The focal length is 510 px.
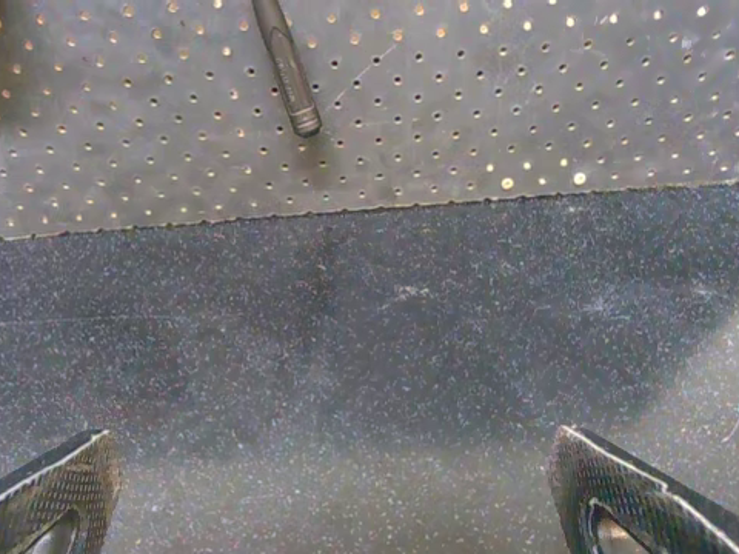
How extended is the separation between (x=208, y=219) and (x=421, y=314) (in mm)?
175

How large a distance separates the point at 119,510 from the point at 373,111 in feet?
0.859

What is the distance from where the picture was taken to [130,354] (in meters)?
0.273

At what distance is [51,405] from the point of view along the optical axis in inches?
9.81

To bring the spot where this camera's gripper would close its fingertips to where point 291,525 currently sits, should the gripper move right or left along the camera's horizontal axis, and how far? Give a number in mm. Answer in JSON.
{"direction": "left", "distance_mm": 26}

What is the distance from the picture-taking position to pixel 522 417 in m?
0.241

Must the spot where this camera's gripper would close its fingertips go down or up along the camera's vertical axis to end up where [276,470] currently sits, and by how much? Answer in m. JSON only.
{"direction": "down", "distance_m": 0.055}

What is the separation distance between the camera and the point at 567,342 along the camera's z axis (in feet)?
0.895

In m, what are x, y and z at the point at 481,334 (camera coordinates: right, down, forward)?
(0.060, 0.031, 0.278)

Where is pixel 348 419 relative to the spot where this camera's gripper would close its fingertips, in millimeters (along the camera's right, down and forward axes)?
(-4, 37, 142)

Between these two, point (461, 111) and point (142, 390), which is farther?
point (461, 111)

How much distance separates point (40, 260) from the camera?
1.105 feet

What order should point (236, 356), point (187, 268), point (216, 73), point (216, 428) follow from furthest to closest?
point (187, 268)
point (216, 73)
point (236, 356)
point (216, 428)

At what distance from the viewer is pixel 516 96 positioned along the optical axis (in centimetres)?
32.7

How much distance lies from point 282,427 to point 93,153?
22.9 centimetres

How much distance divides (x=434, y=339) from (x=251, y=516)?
128 mm

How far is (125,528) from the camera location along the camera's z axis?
20.4cm

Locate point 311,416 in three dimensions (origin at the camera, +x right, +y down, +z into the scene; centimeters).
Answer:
(-2.8, 6.8, 24.3)

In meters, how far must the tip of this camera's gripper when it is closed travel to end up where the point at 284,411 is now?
0.154

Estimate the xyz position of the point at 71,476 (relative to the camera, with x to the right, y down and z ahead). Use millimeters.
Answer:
(-47, 32, 76)

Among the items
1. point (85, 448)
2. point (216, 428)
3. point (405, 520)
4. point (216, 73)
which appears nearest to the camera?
point (85, 448)

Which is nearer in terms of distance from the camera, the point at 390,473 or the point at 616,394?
the point at 390,473

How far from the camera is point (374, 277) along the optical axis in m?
0.314

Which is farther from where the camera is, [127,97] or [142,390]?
[127,97]

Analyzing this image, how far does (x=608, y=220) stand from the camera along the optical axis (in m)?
0.349

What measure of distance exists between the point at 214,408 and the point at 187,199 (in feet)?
0.550

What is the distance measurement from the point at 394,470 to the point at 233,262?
0.175 metres
